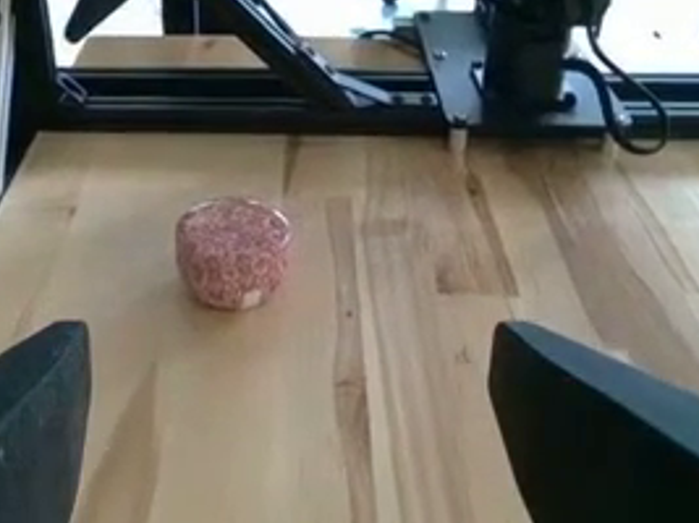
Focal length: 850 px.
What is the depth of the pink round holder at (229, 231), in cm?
44.8
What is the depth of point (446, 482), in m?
0.363
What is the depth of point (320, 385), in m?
0.413
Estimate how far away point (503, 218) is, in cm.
52.9
